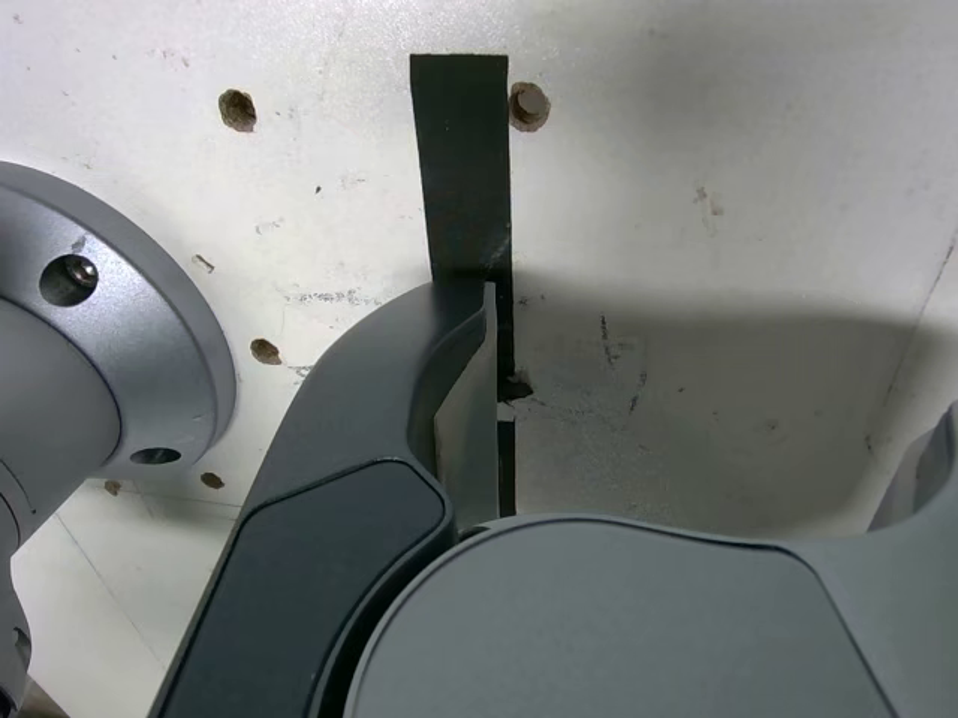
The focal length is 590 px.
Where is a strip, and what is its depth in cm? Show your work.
Location: (458, 165)
Edge pixels: (428, 228), (510, 226)
Span in the image = √((510 − 428)² + (228 − 226)²) = 82 px
Physical span ≈ 1.8 cm
Depth = focal length × physical span / span in the image = 590 × 1.8 / 82 = 13.0 cm
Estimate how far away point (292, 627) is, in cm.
5.9
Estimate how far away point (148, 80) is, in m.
0.122
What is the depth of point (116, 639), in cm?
30.3
